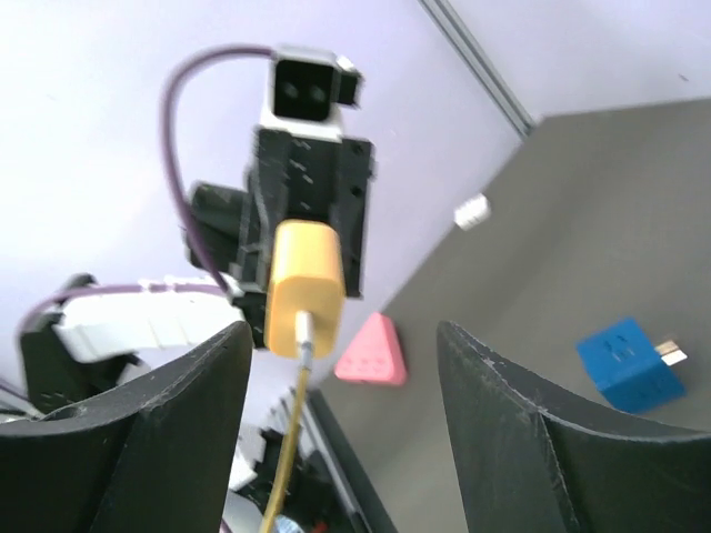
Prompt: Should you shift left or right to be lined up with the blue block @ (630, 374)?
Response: right

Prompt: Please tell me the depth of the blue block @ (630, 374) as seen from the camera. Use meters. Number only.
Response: 0.376

